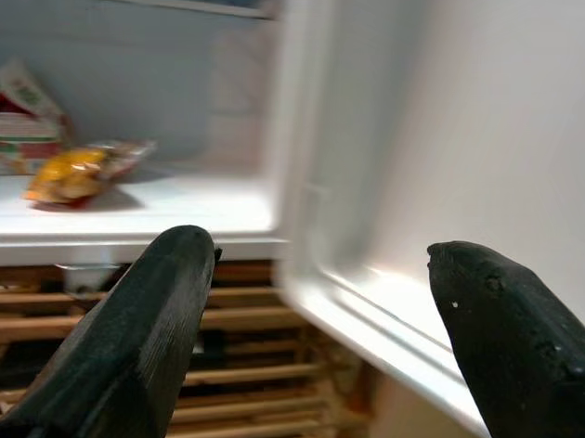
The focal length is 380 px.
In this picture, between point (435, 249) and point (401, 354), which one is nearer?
point (435, 249)

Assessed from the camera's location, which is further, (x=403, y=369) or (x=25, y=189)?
(x=25, y=189)

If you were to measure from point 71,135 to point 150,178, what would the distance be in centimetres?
11.4

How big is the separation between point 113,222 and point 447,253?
29.8 centimetres

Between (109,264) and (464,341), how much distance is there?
0.30 meters

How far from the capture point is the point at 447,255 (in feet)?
0.29

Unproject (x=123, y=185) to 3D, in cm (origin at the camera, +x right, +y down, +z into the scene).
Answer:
(-17.0, -3.4, 37.5)

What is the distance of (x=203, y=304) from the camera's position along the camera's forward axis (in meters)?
0.10

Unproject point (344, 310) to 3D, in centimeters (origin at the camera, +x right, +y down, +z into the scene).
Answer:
(2.9, 5.0, 20.5)

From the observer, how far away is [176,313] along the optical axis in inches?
2.81

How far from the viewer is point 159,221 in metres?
0.33

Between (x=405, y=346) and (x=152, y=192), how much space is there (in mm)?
285

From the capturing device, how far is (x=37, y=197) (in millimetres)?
323

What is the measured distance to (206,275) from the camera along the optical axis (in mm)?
96

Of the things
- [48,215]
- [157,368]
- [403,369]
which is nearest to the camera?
[157,368]

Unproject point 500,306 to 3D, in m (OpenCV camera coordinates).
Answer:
(0.039, 0.016, 0.069)

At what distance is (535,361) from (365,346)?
130 mm

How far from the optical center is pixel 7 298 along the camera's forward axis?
280 millimetres

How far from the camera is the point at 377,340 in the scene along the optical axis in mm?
188

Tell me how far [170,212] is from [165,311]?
29.5 cm

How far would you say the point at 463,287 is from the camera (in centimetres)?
8.2

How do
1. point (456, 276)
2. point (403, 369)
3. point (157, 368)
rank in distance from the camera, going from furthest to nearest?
point (403, 369), point (456, 276), point (157, 368)

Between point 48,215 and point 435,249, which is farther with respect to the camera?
point 48,215
